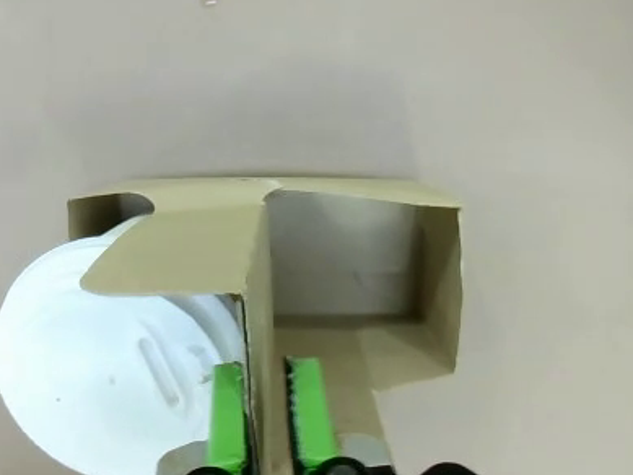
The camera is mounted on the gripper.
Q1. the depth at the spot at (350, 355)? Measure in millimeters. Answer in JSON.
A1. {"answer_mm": 322}

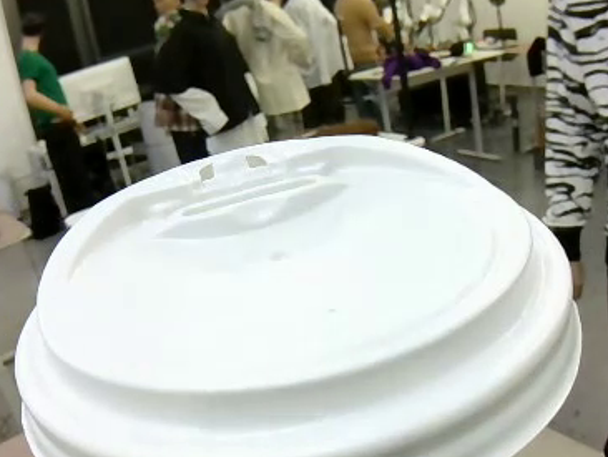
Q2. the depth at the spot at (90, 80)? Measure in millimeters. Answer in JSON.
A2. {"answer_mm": 4866}

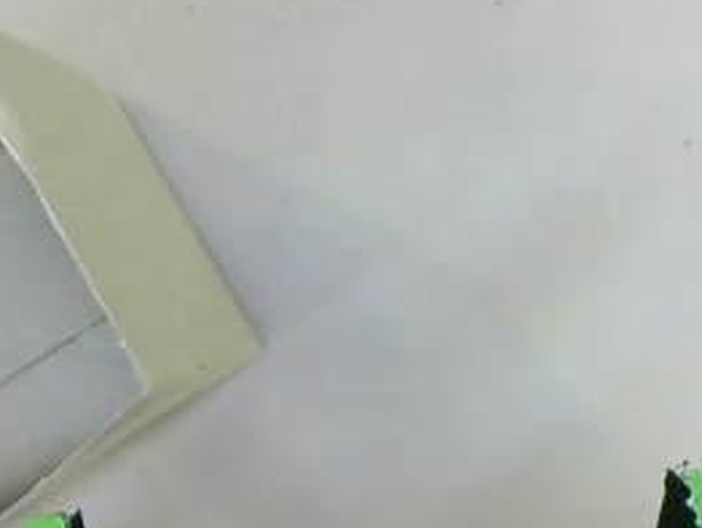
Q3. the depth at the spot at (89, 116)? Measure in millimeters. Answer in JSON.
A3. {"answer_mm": 212}

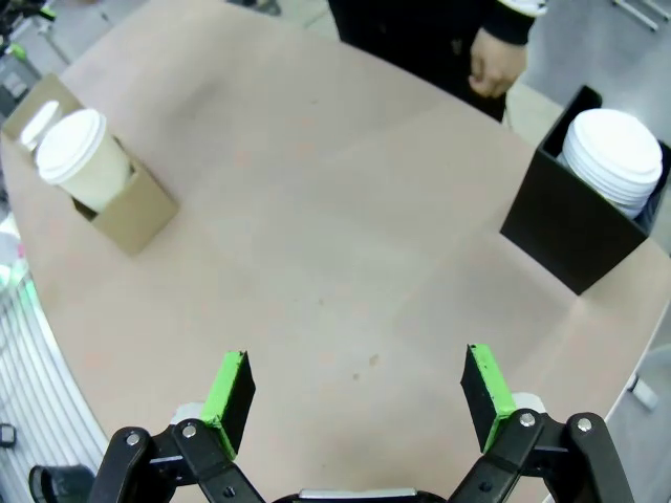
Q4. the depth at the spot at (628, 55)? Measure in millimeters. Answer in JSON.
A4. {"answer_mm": 1542}

